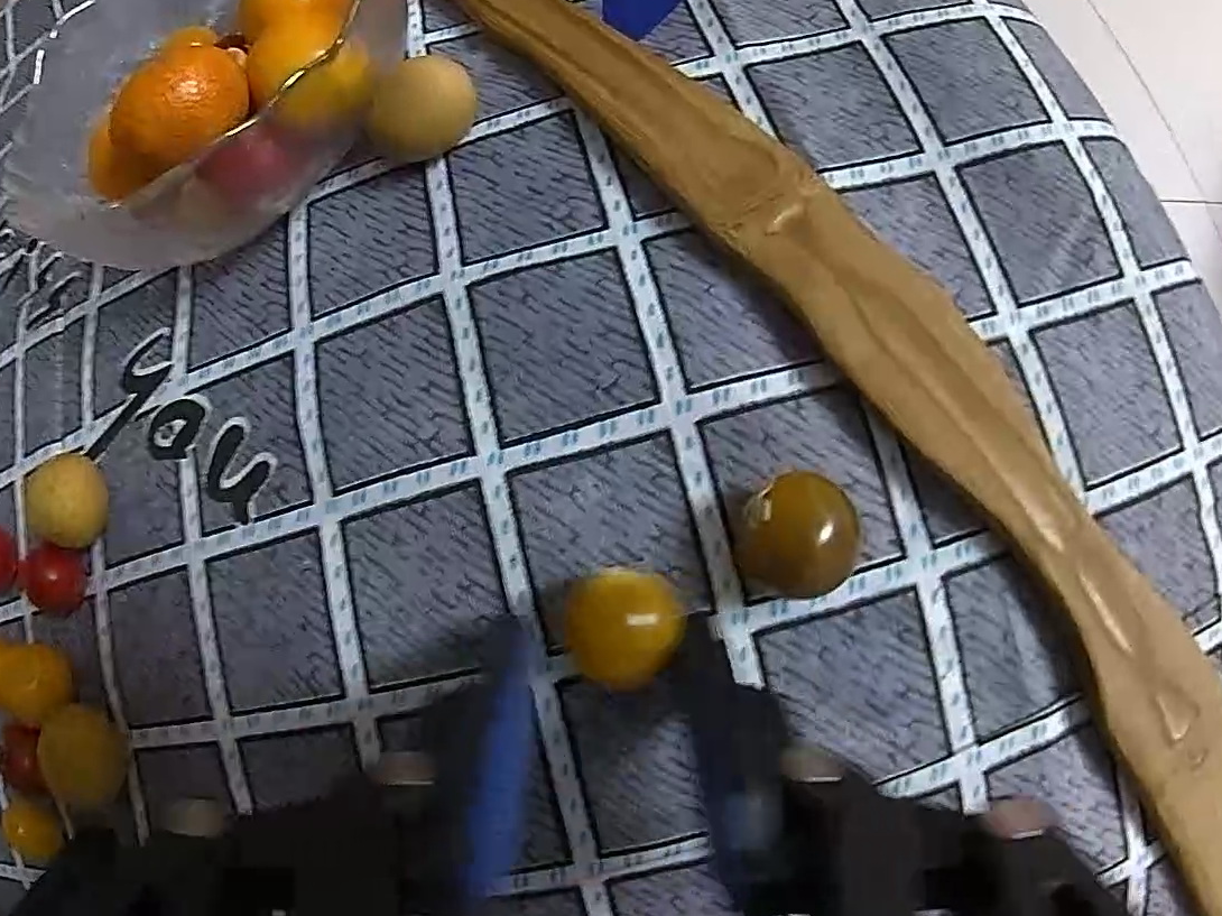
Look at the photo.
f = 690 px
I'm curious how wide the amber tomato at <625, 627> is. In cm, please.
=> Looks like 2.1cm.
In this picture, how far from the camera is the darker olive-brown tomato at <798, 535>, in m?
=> Close to 0.111m.
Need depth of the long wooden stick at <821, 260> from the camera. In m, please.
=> Somewhere near 0.131m.
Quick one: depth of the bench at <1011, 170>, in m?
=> Approximately 0.133m.
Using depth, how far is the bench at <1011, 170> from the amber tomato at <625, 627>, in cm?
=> Just about 13.7cm.
